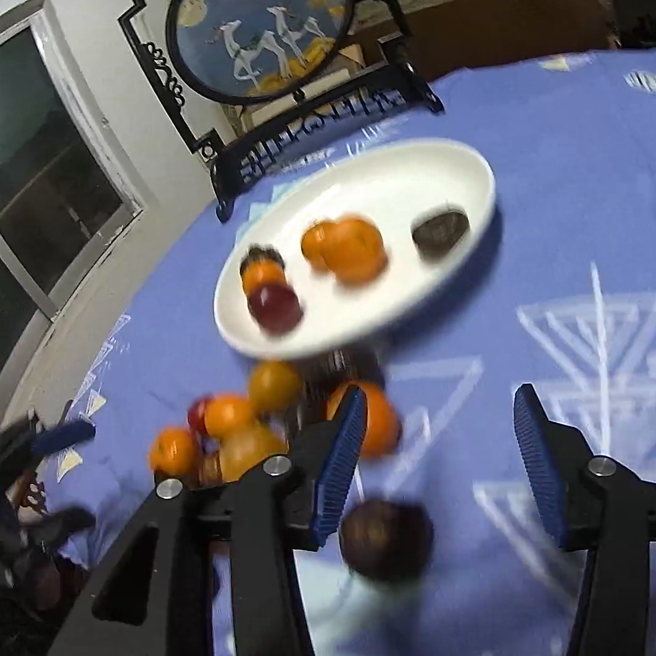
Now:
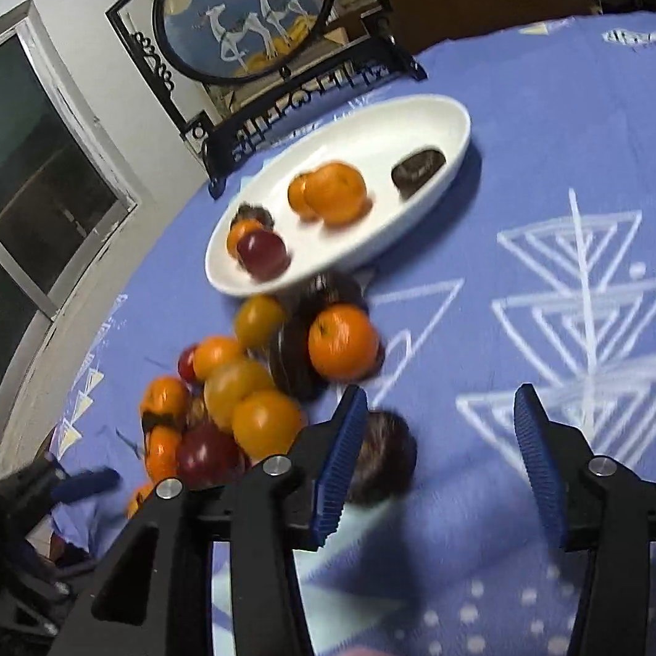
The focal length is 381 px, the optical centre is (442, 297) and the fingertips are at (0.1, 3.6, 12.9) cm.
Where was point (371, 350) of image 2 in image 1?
[388, 427]
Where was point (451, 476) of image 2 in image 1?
[467, 563]
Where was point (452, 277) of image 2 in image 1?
[470, 354]
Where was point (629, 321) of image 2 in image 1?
[644, 417]
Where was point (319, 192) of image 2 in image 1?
[337, 248]
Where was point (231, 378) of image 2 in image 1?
[247, 450]
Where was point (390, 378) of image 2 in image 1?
[409, 459]
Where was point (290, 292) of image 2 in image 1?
[306, 362]
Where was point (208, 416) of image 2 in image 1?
[222, 479]
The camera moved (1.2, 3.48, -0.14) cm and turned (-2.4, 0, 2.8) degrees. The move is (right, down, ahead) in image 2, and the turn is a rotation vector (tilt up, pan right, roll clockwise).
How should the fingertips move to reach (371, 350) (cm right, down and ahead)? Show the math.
In image 1: (388, 427)
Lens distortion: too large to triangulate
Depth ≈ 18.2 cm
Right of the camera = (x - centre x) · depth / focal length = (371 - 442) · 18.2 / 381 = -3.4 cm
Down from the camera = (y - centre y) · depth / focal length = (350 - 297) · 18.2 / 381 = 2.5 cm
Offset = (right, down, depth) - fingertips = (-3.4, 2.5, 18.2) - (0.1, 3.6, 12.9) = (-3.5, -1.1, 5.3) cm
Would closing now pinch that exact spot? no
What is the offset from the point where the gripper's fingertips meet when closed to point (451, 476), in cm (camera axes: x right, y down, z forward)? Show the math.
In image 1: (467, 563)
Lens distortion: too large to triangulate
Depth ≈ 13.7 cm
Right of the camera ≈ 0.4 cm
Down from the camera ≈ 7.0 cm
Offset = (right, down, depth) - fingertips = (0.4, 7.0, 13.7) - (0.1, 3.6, 12.9) = (0.3, 3.4, 0.8) cm
Would closing now pinch that exact spot? no
